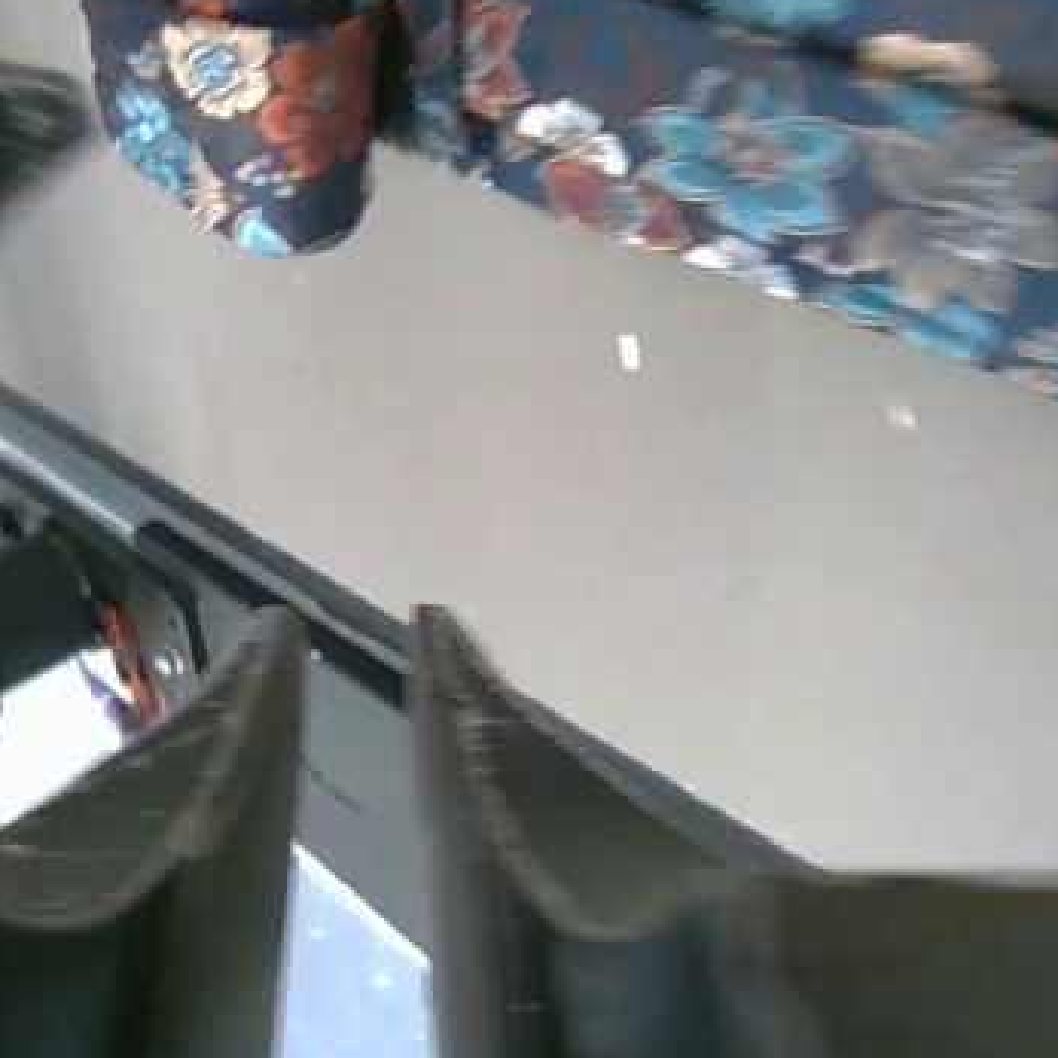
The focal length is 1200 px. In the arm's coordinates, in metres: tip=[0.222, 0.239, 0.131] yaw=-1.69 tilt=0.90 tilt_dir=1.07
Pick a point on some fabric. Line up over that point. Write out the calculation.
Fabric: pixel (1032, 135)
Going straight down, the gripper lands at: (865, 345)
Offset right in the image ≈ 0.022 m
Offset up in the image ≈ 0.046 m
Image right, in the arm's axes = (cos(yaw), sin(yaw)) = (cos(-1.69), sin(-1.69)) = (-0.119, -0.993)
Image up, in the arm's axes = (-sin(yaw), cos(yaw)) = (0.993, -0.119)
Move = offset right * image right + offset up * image up = 0.022 * (-0.119, -0.993) + 0.046 * (0.993, -0.119) = (0.043, -0.027) m
Goal = tip + move = (0.222, 0.239) + (0.043, -0.027) = (0.265, 0.212) m
Length of the move = sqrt(0.043^2 + (-0.027)^2) = 0.051 m
Lined up before moving (within 0.02 m)? 0.051 >= 0.02, so no
